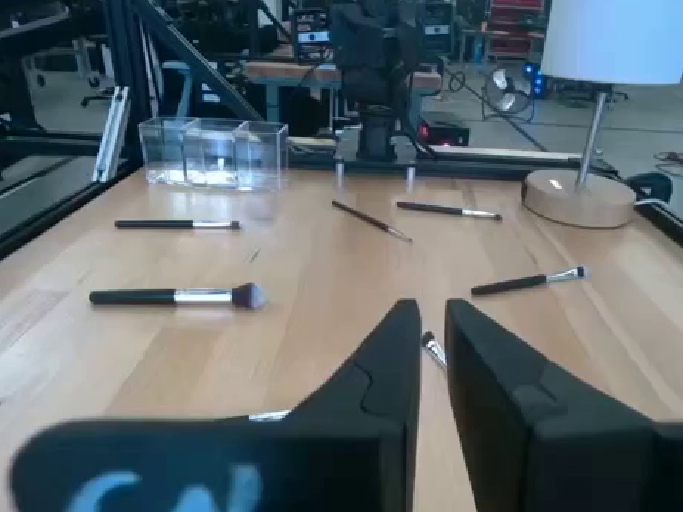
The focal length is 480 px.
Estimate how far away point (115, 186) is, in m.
0.629
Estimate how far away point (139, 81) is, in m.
0.689
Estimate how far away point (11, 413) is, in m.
0.274
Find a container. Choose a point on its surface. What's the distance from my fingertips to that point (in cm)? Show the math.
Where the fingertips would meet: at (421, 325), depth ~ 10.9 cm
Container: at (214, 149), depth ~ 64.4 cm
Forward = object depth - fingertip depth = 64.4 - 10.9 = 53.5 cm
Right of the fingertips ~ -22.8 cm
Down from the fingertips ~ -14.7 cm
Straight-line distance = sqrt(forward**2 + right**2 + down**2) = sqrt(53.5**2 + (-22.8)**2 + (-14.7)**2) = 60.0 cm
